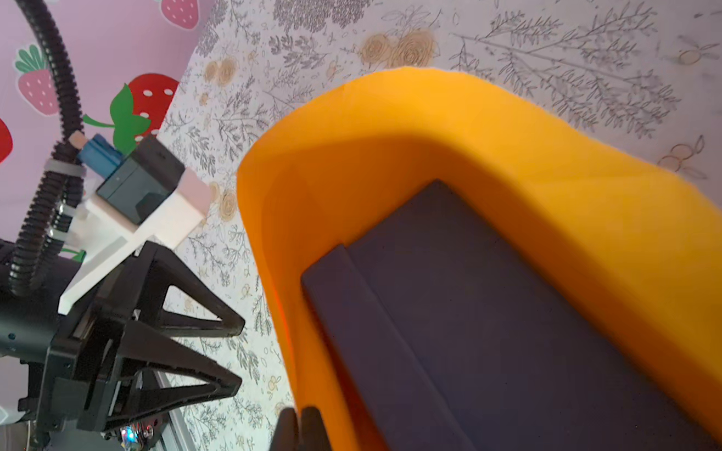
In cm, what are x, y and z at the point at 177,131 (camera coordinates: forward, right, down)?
(53.9, -29.1, -13.8)

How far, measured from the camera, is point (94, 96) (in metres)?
0.538

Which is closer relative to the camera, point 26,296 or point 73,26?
point 26,296

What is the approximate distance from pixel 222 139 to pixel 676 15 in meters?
0.435

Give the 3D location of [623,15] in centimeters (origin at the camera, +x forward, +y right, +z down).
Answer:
(26.5, 16.3, -12.6)

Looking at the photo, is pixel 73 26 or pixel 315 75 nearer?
pixel 315 75

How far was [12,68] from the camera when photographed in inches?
17.59

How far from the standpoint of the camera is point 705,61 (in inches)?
9.53

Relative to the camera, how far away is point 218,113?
0.487m

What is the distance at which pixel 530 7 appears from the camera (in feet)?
0.965

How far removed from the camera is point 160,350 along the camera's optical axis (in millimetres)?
186

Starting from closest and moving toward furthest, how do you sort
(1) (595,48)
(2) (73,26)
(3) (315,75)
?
(1) (595,48) < (3) (315,75) < (2) (73,26)

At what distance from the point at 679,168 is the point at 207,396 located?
0.997 ft

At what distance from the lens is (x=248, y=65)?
1.528 feet

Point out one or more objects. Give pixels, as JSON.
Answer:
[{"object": "gift box", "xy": [550, 384]}]

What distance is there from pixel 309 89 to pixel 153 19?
0.352m

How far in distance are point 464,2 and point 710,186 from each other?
205mm

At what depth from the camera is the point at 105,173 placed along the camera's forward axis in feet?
0.521
